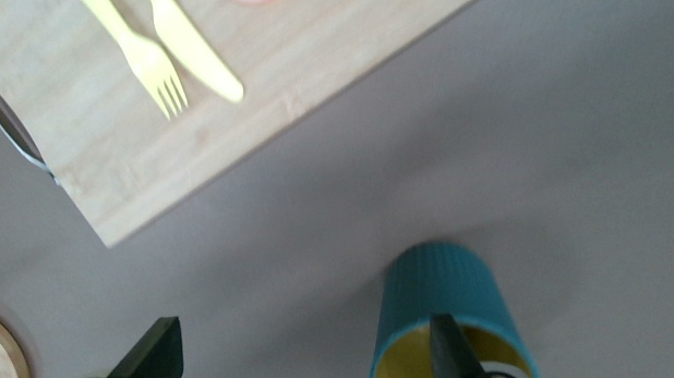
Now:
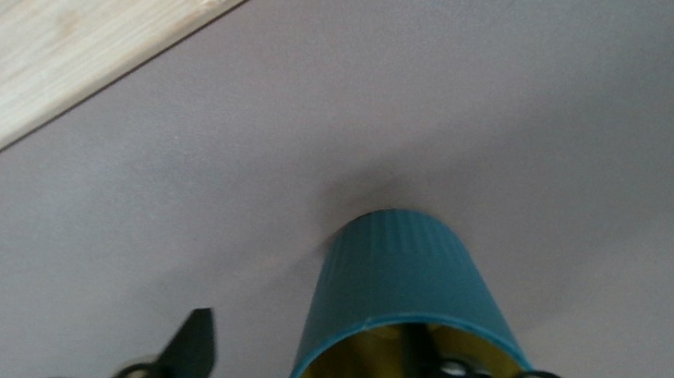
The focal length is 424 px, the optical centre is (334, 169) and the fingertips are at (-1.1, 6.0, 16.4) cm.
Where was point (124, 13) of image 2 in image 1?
[238, 126]
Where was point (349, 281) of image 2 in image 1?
[406, 296]
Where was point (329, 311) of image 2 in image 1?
[396, 316]
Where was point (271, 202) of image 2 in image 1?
[343, 243]
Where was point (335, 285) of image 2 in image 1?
[397, 300]
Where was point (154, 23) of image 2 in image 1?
[258, 130]
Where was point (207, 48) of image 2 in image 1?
[293, 141]
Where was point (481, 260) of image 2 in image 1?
[502, 275]
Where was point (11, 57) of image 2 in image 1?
[166, 159]
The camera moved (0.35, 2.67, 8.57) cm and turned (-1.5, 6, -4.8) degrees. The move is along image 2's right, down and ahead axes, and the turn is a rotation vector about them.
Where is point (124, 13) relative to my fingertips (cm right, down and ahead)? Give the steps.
Match in image 1: (238, 126)
Lens distortion: small
Without the rotation = (238, 126) rotated by (1.5, -6, 4.8) degrees = (194, 103)
Disparity in y = 103 - 13 = 90 px
Pixels from centre = 103 - 169 = -66 px
Depth = (focal length × move down - pixels from centre × move ahead) / disparity = (424 × 2.67 - (-66) × 8.57) / 90 = (1132.08 - (-565.62)) / 90 = 1697.7 / 90 = 18.9 cm
Right of the camera = (x - centre x) × depth / focal length = (124 - 334) × 18.9 / 424 = -9.4 cm
Down from the camera = (y - centre y) × depth / focal length = (13 - 169) × 18.9 / 424 = -7.0 cm
Offset = (right, down, depth) - fingertips = (-9.4, -7.0, 18.9) - (-1.1, 6.0, 16.4) = (-8.3, -13.0, 2.5) cm
Is that point where the fingertips would close? no
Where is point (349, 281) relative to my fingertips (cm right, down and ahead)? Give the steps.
Match in image 1: (406, 296)
Lens distortion: small
Without the rotation = (406, 296) rotated by (1.5, -6, 4.8) degrees = (350, 286)
Disparity in y = 286 - 281 = 5 px, too small to triangulate
Estimated depth ≈ 14.8 cm
Right of the camera = (x - centre x) × depth / focal length = (349 - 334) × 14.8 / 424 = 0.5 cm
Down from the camera = (y - centre y) × depth / focal length = (281 - 169) × 14.8 / 424 = 3.9 cm
Offset = (right, down, depth) - fingertips = (0.5, 3.9, 14.8) - (-1.1, 6.0, 16.4) = (1.6, -2.1, -1.6) cm
Is that point where the fingertips would close? no
